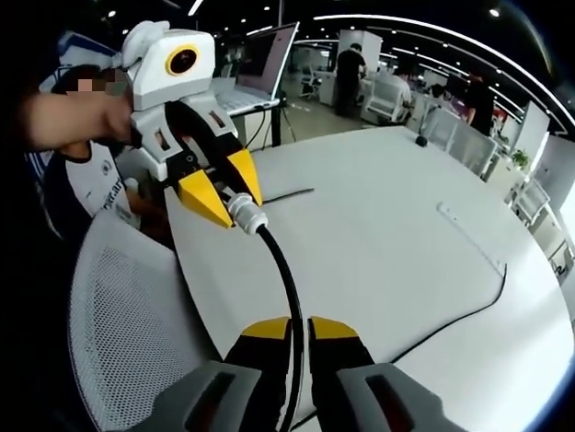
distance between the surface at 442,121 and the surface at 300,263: 47.2 inches
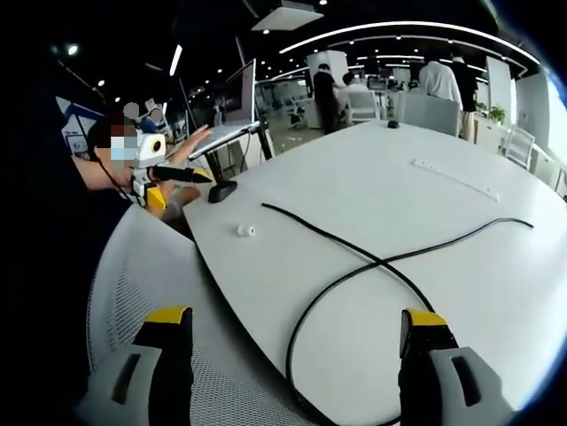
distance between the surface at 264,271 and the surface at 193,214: 12.5 inches
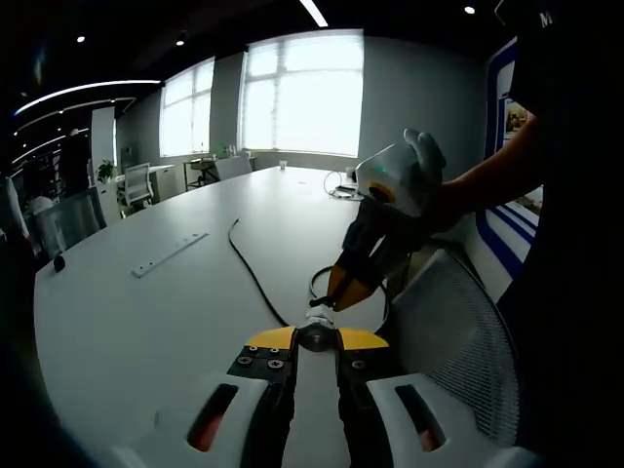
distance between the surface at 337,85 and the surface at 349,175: 54.6 inches
